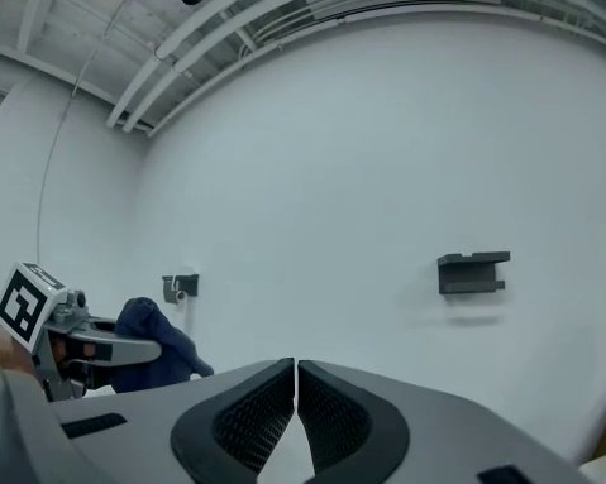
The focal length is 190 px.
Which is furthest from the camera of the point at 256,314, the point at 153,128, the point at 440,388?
the point at 153,128

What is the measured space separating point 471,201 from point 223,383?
2.229 feet

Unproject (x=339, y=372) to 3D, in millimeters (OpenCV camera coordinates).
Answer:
(20, 67, 85)

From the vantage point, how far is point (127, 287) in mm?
1167

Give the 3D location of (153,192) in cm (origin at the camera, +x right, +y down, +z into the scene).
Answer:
(-111.7, -40.4, 121.6)

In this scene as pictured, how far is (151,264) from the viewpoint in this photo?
3.389 ft

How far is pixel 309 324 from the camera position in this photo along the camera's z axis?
0.56 m

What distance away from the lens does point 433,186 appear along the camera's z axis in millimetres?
511

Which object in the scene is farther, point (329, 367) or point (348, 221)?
point (348, 221)

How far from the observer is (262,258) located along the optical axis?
69.0 cm

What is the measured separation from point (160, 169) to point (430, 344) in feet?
6.20

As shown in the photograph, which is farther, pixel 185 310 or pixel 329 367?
pixel 185 310

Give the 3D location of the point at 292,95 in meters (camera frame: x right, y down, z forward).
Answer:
(-0.046, -0.729, 0.840)

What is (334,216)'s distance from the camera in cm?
61.5

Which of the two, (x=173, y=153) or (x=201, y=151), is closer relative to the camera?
(x=201, y=151)

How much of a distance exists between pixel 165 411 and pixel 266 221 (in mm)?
699

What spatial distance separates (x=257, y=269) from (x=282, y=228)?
0.594ft

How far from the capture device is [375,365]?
457mm

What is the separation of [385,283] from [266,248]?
42.3 cm

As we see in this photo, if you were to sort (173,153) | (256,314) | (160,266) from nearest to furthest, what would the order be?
(256,314) → (160,266) → (173,153)

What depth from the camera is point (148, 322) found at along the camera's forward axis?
6.57 inches

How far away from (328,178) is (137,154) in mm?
1971

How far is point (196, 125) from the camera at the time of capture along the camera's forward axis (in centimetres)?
116.3
